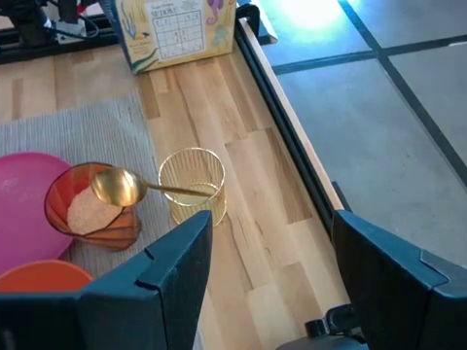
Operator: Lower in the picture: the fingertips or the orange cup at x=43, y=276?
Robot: the orange cup at x=43, y=276
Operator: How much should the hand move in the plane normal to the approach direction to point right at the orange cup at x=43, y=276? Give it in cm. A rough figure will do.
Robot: left by 25 centimeters and down by 18 centimeters
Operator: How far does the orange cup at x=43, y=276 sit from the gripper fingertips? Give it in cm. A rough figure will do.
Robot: 37 centimeters
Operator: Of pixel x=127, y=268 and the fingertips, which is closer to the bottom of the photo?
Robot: pixel x=127, y=268
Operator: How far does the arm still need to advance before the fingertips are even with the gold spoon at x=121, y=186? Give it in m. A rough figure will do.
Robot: 0.19 meters
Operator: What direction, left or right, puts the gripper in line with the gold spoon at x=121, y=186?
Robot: left
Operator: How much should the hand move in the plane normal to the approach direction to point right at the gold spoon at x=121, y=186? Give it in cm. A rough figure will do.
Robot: left by 14 centimeters and down by 6 centimeters
